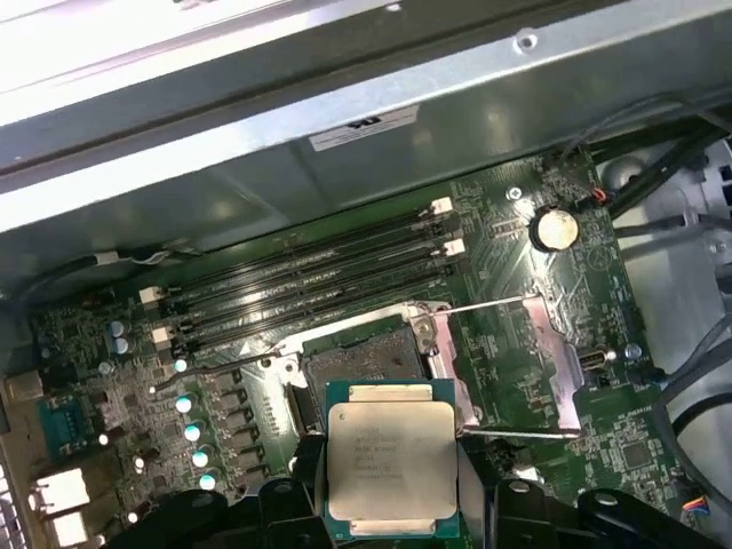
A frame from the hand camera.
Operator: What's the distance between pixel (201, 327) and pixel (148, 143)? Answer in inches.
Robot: The distance separating pixel (201, 327) and pixel (148, 143) is roughly 6.3 inches.
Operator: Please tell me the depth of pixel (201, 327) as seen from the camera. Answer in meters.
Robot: The distance from the camera to pixel (201, 327) is 0.232 meters.
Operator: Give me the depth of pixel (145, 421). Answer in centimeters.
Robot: Seen from the camera, pixel (145, 421) lies at a depth of 23.5 centimeters.
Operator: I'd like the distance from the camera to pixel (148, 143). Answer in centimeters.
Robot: The camera sees pixel (148, 143) at a depth of 8.4 centimeters.
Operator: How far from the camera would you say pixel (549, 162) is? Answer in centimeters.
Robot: Pixel (549, 162) sits 23.0 centimeters from the camera.
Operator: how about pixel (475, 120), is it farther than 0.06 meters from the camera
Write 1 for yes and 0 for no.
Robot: 1
